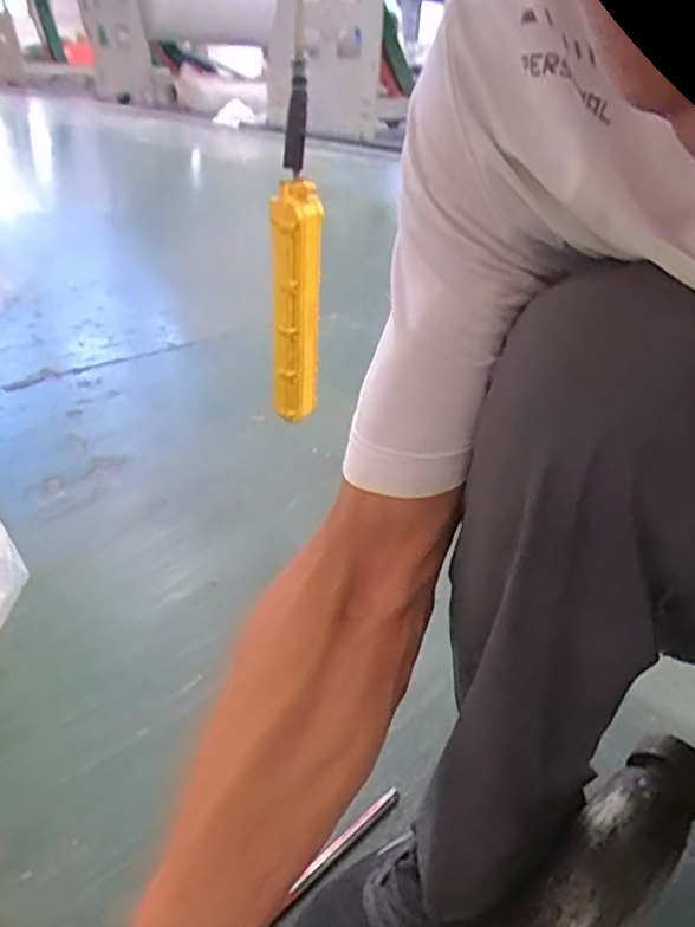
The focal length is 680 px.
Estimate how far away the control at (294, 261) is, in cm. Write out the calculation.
Endpoints: (297, 56), (294, 420)
Physical size ≈ 46.9 cm
Apparent size = √((297 − 294)² + (420 − 56)²) = 364 px
Distance = focal length × physical size ÷ apparent size = 680 × 46.9 ÷ 364 = 87.6 cm
